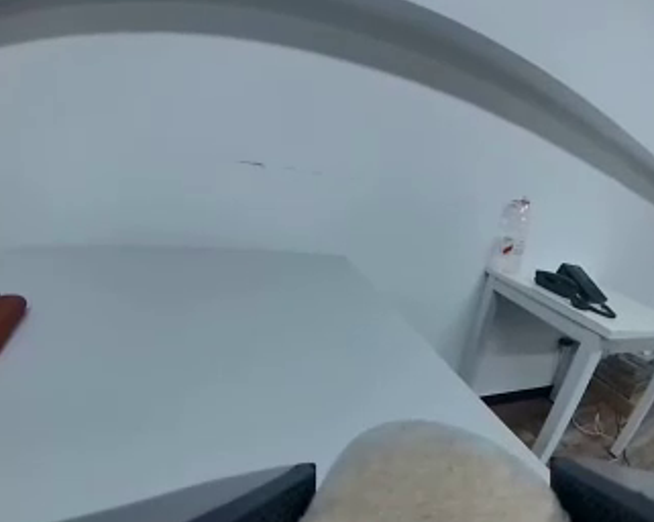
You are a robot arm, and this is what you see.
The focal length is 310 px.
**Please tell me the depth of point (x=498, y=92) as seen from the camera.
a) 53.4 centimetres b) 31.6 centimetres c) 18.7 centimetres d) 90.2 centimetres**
d) 90.2 centimetres

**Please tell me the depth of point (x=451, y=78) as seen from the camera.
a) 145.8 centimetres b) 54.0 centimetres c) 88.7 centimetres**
c) 88.7 centimetres

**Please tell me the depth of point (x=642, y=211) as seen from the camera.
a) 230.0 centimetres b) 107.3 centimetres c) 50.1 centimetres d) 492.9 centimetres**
b) 107.3 centimetres

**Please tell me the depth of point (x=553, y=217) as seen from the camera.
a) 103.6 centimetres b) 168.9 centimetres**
a) 103.6 centimetres

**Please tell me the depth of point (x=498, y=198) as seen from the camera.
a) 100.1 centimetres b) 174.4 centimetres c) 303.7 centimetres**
a) 100.1 centimetres

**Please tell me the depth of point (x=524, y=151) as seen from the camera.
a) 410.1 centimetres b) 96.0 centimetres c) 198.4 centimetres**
b) 96.0 centimetres

